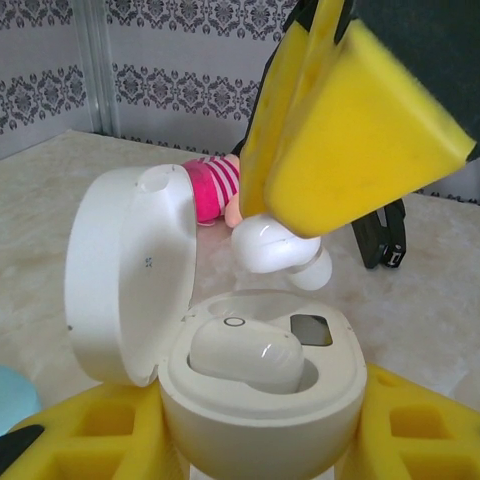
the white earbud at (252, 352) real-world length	2.0 centimeters
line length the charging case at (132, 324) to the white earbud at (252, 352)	2.1 centimeters
